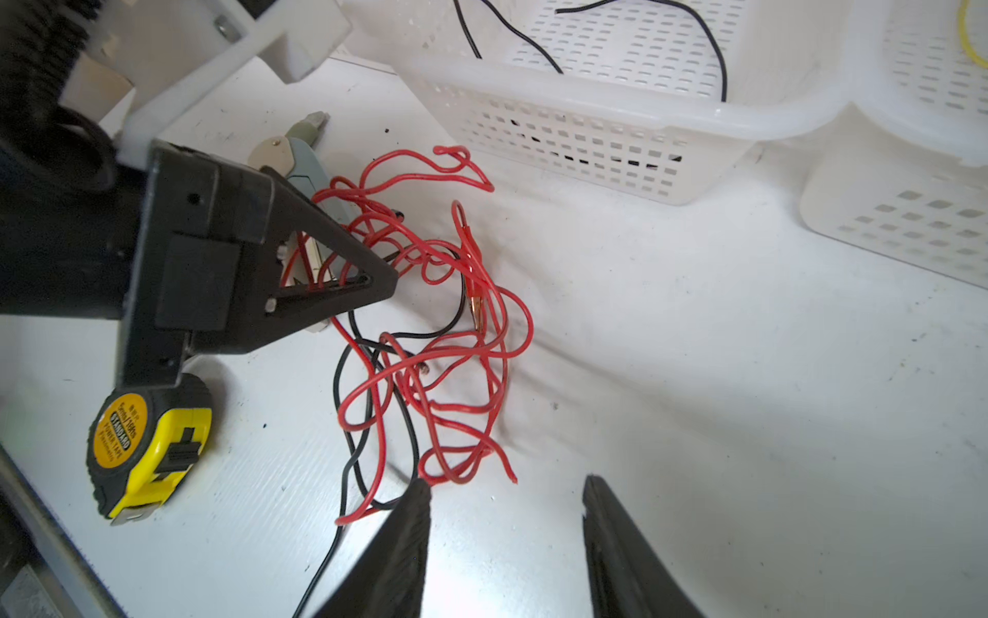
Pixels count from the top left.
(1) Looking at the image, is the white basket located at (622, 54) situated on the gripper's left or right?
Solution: right
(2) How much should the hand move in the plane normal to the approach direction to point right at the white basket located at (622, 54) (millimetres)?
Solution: right: 102 millimetres, up: 129 millimetres
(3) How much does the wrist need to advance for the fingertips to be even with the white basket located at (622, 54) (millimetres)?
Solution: 286 millimetres
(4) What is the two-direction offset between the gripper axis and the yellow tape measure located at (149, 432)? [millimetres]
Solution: left: 212 millimetres, down: 72 millimetres
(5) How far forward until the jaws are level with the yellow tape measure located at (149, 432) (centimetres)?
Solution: 9 centimetres
